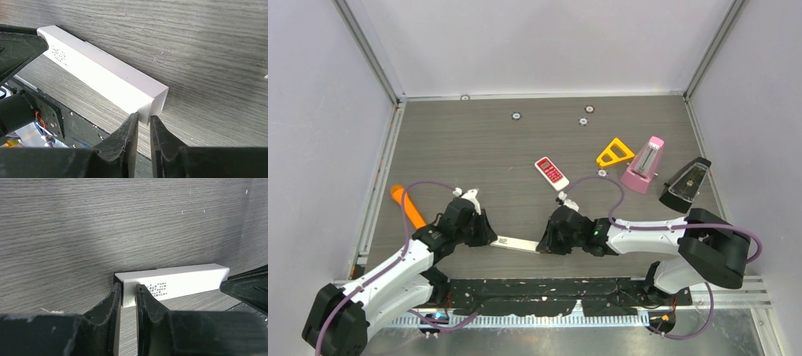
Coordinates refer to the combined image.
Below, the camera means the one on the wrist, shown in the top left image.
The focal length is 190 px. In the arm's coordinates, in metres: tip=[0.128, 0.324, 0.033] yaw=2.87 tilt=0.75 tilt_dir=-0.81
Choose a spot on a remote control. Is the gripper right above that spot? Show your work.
Remote control: pixel (101, 76)
Spot straight below the gripper: (143, 118)
Gap right in the picture ≈ -0.042 m
Gap up in the picture ≈ 0.026 m
Picture right, in the arm's axes = (cos(yaw), sin(yaw)) = (cos(2.87), sin(2.87)) = (-0.963, 0.268)
Picture up, in the arm's axes = (-sin(yaw), cos(yaw)) = (-0.268, -0.963)
Move = gap right × picture right + gap up × picture up = -0.042 × (-0.963, 0.268) + 0.026 × (-0.268, -0.963) = (0.033, -0.036) m
Target = tip + move = (0.128, 0.324) + (0.033, -0.036) = (0.161, 0.288) m
Distance to move = √(0.033² + (-0.036)²) = 0.049 m
Lined up (within 0.02 m)? 0.049 ≥ 0.02, so no
